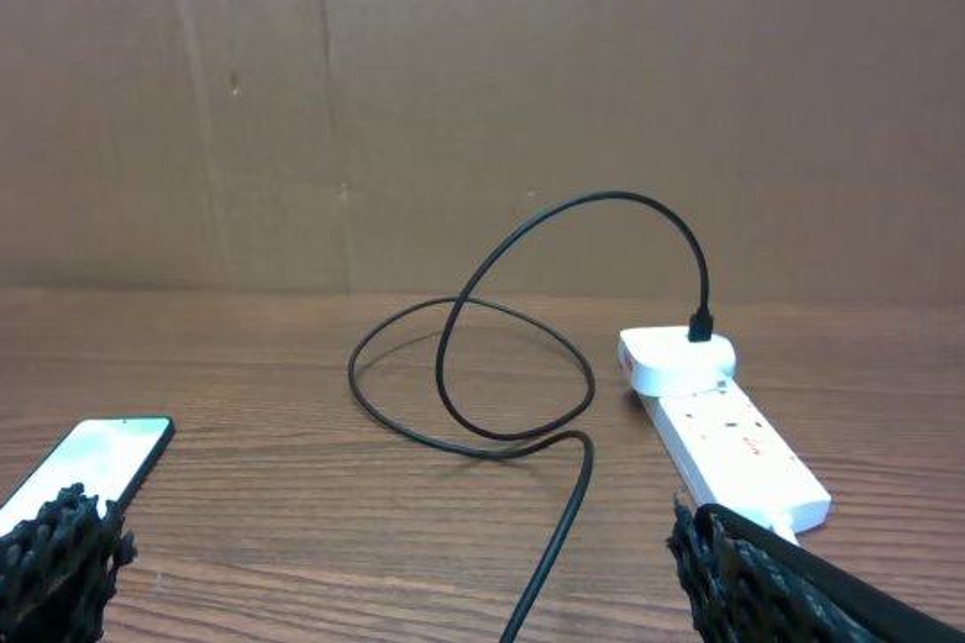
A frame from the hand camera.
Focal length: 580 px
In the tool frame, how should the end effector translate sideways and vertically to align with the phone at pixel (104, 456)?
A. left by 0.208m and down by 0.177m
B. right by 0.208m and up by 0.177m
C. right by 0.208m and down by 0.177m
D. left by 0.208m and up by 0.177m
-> A
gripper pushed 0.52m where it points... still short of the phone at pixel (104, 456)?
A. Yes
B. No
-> B
